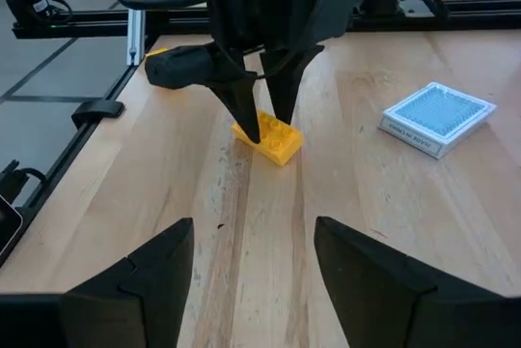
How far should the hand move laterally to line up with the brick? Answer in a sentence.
The off-center distance of the brick from the gripper centerline is 0.034 metres to the right.
